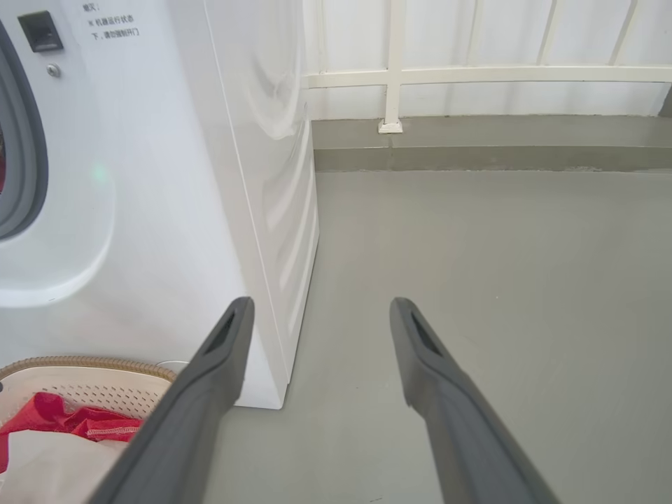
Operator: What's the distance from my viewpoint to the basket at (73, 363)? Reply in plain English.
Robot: Close to 40.0 centimeters.
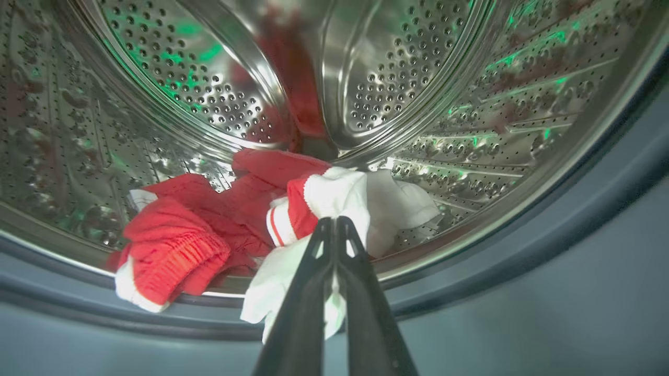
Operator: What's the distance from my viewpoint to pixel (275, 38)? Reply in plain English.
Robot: Close to 32.9 centimeters.
